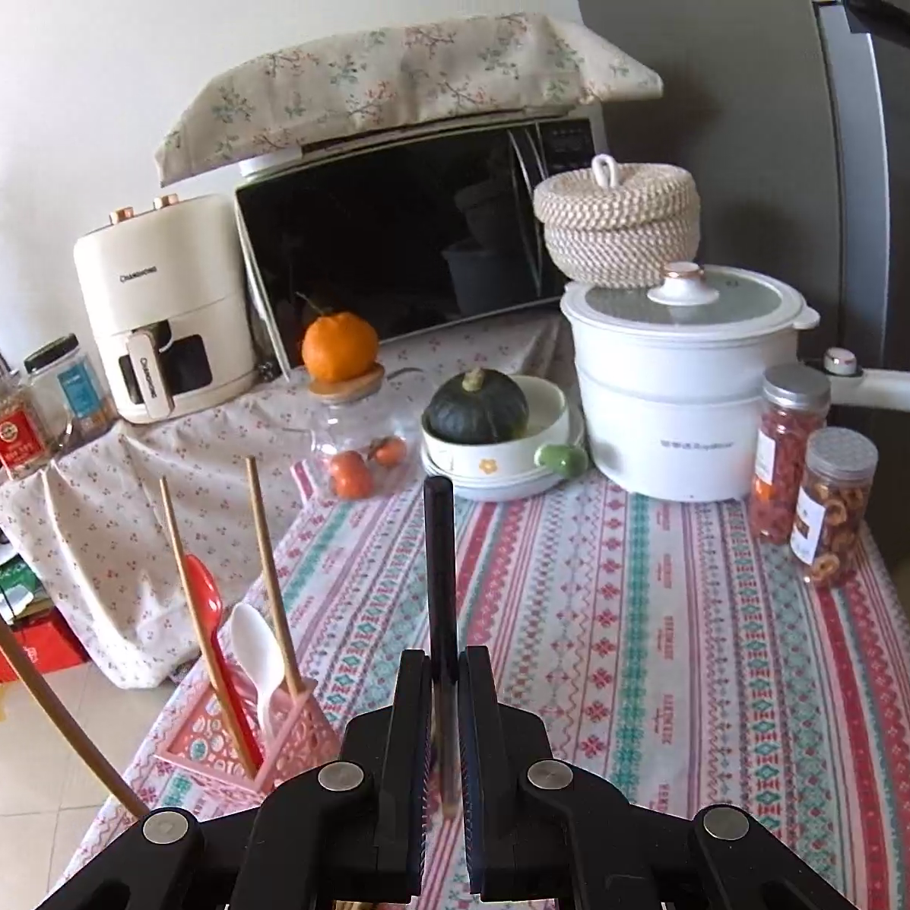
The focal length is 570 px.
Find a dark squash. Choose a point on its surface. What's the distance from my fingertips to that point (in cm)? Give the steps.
Where the fingertips would meet: pixel (450, 667), depth ~ 12.9 cm
Dark squash: pixel (478, 406), depth ~ 54.5 cm
Forward = object depth - fingertip depth = 54.5 - 12.9 = 41.6 cm
Right of the fingertips ~ 3.1 cm
Down from the fingertips ~ -14.0 cm
Total distance = sqrt(forward**2 + right**2 + down**2) = sqrt(41.6**2 + 3.1**2 + (-14.0)**2) = 44.0 cm
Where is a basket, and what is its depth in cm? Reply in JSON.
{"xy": [613, 221], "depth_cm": 44.3}
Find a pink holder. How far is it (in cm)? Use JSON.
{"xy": [199, 746], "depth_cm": 29.9}
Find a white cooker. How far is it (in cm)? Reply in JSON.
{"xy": [672, 362], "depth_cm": 41.9}
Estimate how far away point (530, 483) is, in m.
0.549
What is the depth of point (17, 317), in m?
0.800
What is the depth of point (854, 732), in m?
0.282
